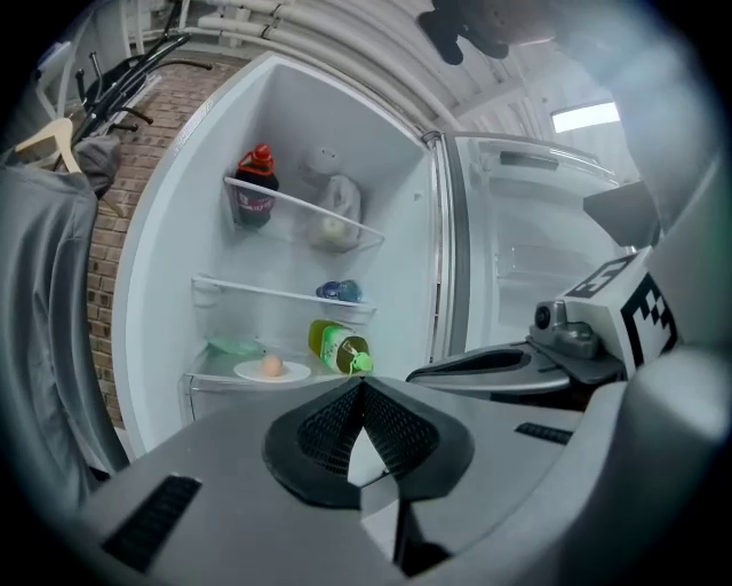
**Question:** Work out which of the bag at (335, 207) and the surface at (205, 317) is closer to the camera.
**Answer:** The surface at (205, 317)

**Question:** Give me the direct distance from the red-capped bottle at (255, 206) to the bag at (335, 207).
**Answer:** 24 centimetres

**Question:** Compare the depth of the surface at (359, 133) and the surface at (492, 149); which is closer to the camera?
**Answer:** The surface at (492, 149)

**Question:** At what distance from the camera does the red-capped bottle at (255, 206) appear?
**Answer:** 36 centimetres

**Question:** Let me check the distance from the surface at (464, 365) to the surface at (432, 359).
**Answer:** 19 centimetres

